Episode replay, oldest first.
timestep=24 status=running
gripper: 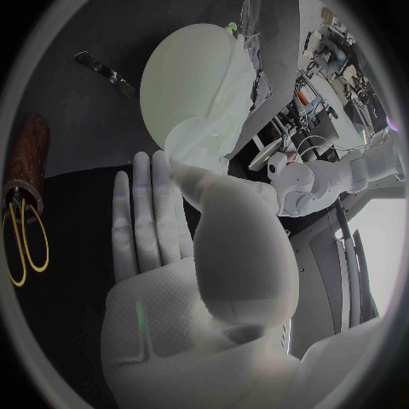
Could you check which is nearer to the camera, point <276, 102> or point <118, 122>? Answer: Of point <276, 102> and point <118, 122>, the one in front from the camera's view is point <118, 122>.
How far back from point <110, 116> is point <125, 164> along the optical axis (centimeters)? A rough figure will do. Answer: The depth of point <125, 164> exceeds that of point <110, 116> by 10 centimetres.
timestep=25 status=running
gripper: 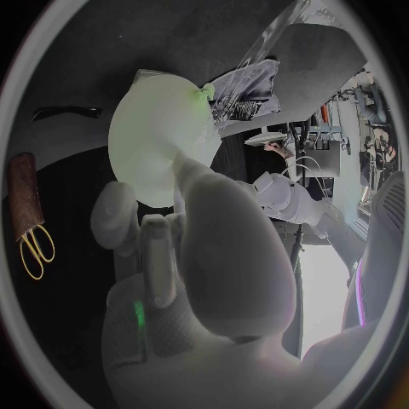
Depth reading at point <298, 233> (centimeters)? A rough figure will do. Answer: The range from the camera to point <298, 233> is 52 centimetres.
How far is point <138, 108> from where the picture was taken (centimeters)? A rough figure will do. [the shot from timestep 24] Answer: From the lens, point <138, 108> is about 18 centimetres away.
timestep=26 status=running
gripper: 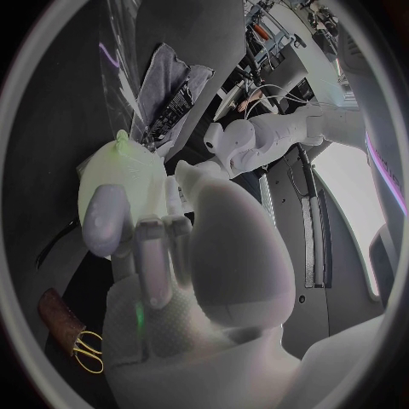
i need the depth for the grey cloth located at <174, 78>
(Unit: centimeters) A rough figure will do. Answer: The z-distance from the camera to the grey cloth located at <174, 78> is 18 centimetres.
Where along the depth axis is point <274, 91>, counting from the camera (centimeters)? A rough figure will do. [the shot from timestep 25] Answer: The distance from the camera to point <274, 91> is 20 centimetres.
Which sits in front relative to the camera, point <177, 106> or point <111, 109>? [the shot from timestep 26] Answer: For point <177, 106> versus point <111, 109>, closer to the camera is point <111, 109>.
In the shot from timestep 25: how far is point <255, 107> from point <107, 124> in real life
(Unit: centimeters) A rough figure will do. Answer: Point <107, 124> and point <255, 107> are 33 centimetres apart.
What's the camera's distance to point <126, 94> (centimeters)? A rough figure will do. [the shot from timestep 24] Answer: Point <126, 94> appears at a camera distance of 14 centimetres.
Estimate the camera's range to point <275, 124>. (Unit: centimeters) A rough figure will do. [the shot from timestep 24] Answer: Point <275, 124> lies at roughly 132 centimetres from the camera.
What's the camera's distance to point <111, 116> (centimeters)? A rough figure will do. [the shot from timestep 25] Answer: Point <111, 116> has a depth from the camera of 15 centimetres.
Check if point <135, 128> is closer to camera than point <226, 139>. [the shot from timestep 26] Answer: Yes
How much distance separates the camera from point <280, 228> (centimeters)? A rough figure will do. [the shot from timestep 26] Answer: The z-distance from the camera to point <280, 228> is 126 centimetres.
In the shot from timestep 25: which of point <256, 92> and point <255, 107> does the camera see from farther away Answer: Between point <255, 107> and point <256, 92>, the one that lies farther from the camera is point <255, 107>.
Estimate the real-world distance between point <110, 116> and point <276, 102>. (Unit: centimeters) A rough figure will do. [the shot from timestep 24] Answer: The actual distance between point <110, 116> and point <276, 102> is close to 65 centimetres.
